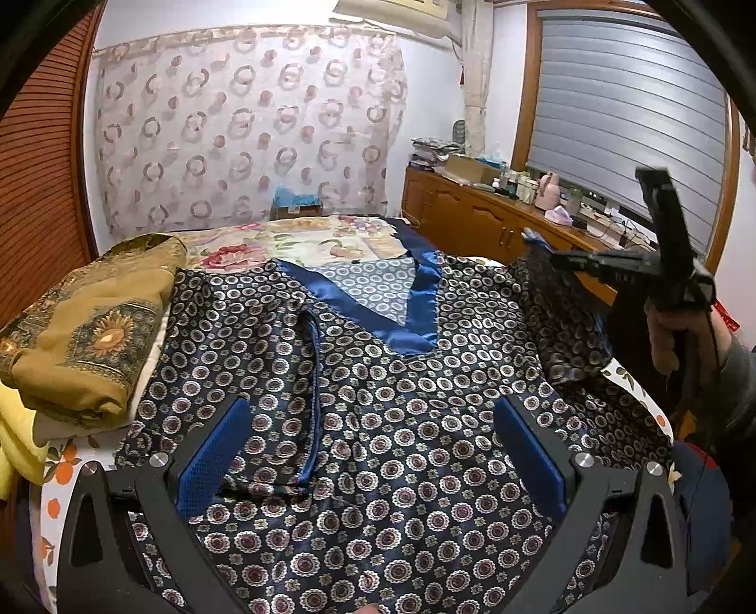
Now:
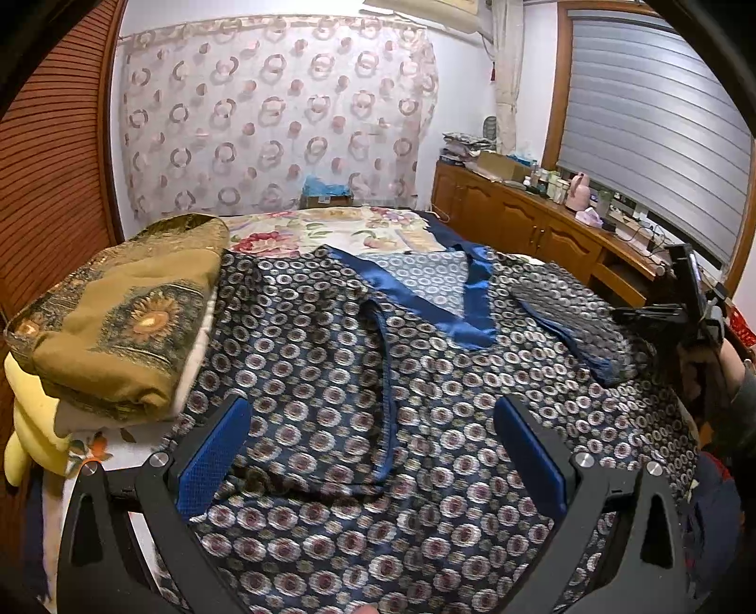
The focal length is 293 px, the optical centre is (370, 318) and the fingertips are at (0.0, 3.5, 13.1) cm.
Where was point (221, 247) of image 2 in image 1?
[175, 266]
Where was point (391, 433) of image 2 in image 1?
[316, 438]
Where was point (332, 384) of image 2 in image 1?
[267, 392]
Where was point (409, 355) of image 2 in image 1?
[341, 363]
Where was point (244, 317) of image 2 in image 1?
[191, 331]
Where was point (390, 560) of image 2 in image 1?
[308, 557]
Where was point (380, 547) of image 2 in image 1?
[300, 545]
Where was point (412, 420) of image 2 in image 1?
[337, 426]
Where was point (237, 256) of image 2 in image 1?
[188, 273]
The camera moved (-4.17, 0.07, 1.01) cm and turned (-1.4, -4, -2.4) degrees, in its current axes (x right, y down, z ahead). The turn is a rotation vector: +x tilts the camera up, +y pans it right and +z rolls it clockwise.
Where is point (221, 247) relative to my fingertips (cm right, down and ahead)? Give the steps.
In image 1: (175, 266)
Lens distortion: too large to triangulate
Estimated depth ~ 30.0 cm
Right of the camera ~ -17.2 cm
Down from the camera ~ -8.1 cm
Offset = (right, down, depth) - fingertips = (-17.2, -8.1, 30.0) - (0.0, 3.5, 13.1) = (-17.2, -11.6, 16.9) cm
Between the fingers? no
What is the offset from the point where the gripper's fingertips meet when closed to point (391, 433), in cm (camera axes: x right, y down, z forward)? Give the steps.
In image 1: (316, 438)
Lens distortion: too large to triangulate
Estimated depth ~ 18.5 cm
Right of the camera ~ 1.4 cm
Down from the camera ~ 7.7 cm
Offset = (right, down, depth) - fingertips = (1.4, 7.7, 18.5) - (0.0, 3.5, 13.1) = (1.4, 4.2, 5.4) cm
Between the fingers? no
